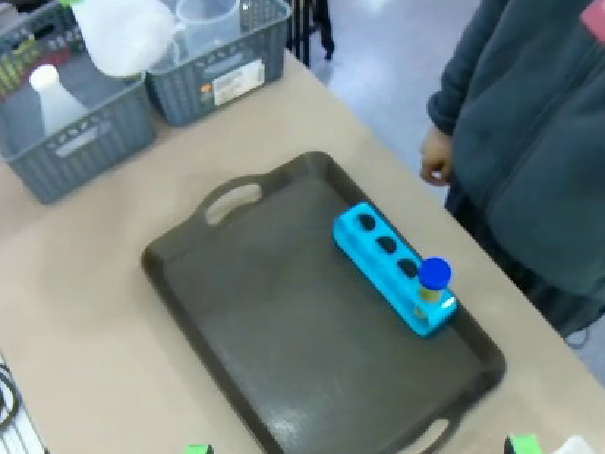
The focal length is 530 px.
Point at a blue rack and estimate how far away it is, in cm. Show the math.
Location: (362, 233)
Endpoints: (344, 214), (442, 323)
Size in the image = √((442 − 344)² + (323 − 214)²) = 147 px
True size ≈ 17.2 cm
Distance = focal length × true size / size in the image = 530 × 17.2 / 147 = 62.0 cm
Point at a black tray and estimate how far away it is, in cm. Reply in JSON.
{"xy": [337, 387], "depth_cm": 60.3}
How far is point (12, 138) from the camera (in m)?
0.691
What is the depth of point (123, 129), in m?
0.656
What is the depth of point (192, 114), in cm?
72.4
